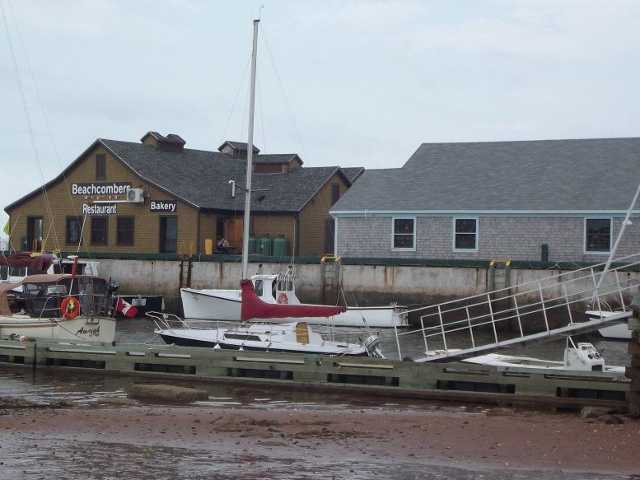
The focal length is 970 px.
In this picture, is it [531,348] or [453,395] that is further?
[531,348]

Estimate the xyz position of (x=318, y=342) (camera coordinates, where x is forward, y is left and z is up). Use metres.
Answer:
(25.55, 0.04, -2.73)

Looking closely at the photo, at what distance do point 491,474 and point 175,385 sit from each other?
10.4m

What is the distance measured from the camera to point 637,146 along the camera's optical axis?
4515cm

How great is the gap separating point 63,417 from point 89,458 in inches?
144

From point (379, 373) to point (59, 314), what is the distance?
13.0 m

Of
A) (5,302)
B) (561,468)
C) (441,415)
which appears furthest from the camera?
(5,302)

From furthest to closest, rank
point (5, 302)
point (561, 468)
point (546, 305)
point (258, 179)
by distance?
point (258, 179)
point (546, 305)
point (5, 302)
point (561, 468)

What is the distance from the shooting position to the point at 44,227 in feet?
179

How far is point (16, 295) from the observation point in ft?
101

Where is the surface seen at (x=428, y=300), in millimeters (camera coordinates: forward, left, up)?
(39965, -4495, -2488)

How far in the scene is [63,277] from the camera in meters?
30.3

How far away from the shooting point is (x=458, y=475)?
12689 millimetres

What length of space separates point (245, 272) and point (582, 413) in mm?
14742

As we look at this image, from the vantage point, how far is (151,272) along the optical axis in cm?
4736

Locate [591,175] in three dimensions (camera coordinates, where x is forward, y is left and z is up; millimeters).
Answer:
(43544, -12194, 2878)

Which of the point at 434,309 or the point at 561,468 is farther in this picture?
the point at 434,309

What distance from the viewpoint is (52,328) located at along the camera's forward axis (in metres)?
28.8

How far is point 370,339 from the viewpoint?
80.7 feet

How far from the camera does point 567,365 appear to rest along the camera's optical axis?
21.0 meters

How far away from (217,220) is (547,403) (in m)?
34.9

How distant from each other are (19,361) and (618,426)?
16.0 metres

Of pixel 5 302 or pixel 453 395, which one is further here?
pixel 5 302
